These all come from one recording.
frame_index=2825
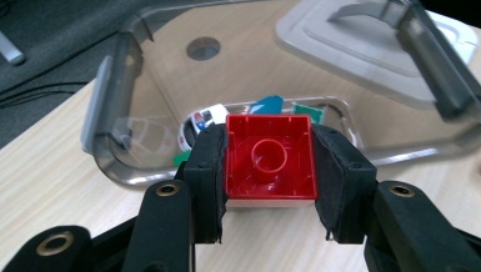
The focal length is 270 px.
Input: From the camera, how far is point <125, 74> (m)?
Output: 0.203 meters
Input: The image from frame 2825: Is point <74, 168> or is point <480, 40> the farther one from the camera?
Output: point <480, 40>
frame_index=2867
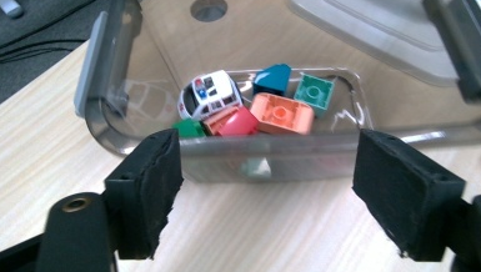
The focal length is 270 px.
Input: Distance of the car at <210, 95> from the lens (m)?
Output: 0.252 meters
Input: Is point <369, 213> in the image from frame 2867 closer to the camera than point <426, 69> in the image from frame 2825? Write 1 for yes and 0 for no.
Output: 0
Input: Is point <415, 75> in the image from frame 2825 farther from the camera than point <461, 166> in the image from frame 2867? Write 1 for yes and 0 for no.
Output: 0
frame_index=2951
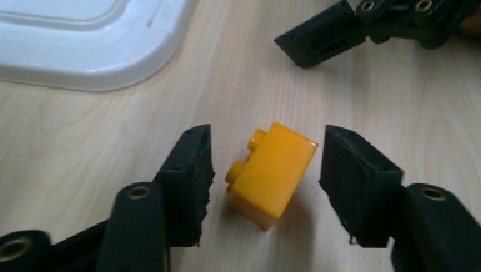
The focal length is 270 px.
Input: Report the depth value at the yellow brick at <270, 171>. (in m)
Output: 0.096 meters
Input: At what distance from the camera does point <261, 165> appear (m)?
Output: 0.097 meters
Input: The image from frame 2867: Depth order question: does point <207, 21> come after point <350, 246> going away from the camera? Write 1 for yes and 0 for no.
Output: 1
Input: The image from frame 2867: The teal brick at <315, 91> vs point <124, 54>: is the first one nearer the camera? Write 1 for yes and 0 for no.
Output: 0
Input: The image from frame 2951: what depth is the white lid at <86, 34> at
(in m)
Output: 0.156 meters
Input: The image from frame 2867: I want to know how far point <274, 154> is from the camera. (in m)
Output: 0.136 meters
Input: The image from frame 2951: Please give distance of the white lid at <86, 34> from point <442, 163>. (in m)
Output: 0.204 meters
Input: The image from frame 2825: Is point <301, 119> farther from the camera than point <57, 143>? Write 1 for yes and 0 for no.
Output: 0
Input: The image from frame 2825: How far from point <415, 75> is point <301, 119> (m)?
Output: 0.157 meters
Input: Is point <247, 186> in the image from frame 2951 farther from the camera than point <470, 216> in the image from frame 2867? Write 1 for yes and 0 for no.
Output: 1
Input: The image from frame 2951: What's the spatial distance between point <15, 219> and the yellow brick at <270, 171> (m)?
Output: 0.112 meters
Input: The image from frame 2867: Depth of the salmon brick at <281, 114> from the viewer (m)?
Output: 0.261 meters
